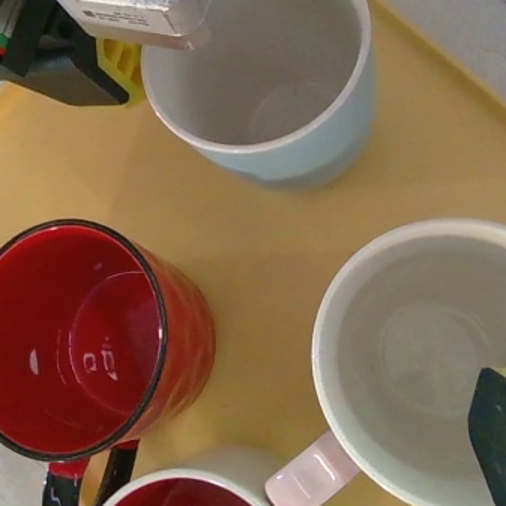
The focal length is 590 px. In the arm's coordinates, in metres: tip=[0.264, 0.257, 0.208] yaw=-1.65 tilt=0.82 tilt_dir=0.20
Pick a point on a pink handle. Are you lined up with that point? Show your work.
Pink handle: at (313, 478)
Where the gripper would land if lowered vertically: (301, 382)
Offset right in the image ≈ 0.010 m
Offset up in the image ≈ -0.026 m
Image right, in the arm's axes = (cos(yaw), sin(yaw)) = (cos(-1.65), sin(-1.65)) = (-0.079, -0.997)
Image up, in the arm's axes = (-sin(yaw), cos(yaw)) = (0.997, -0.079)
Move = offset right × image right + offset up × image up = 0.010 × (-0.079, -0.997) + (-0.026) × (0.997, -0.079) = (-0.027, -0.008) m
Target = tip + move = (0.264, 0.257) + (-0.027, -0.008) = (0.237, 0.249) m
Distance to move = √((-0.027)² + (-0.008)²) = 0.028 m
Lined up (within 0.02 m)? 0.028 ≥ 0.02, so no
